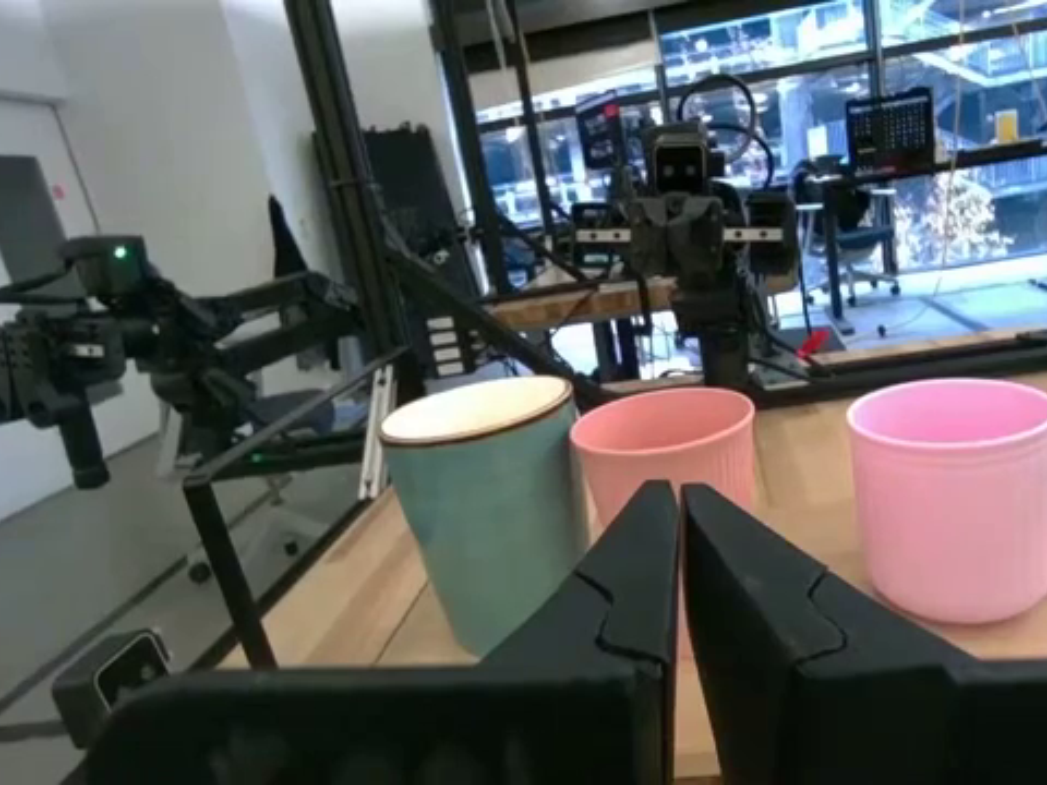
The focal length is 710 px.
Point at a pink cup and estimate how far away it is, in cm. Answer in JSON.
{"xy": [941, 424], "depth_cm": 34.6}
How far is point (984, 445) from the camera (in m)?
0.27
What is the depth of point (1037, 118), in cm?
394.6
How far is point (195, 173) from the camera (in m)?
3.81
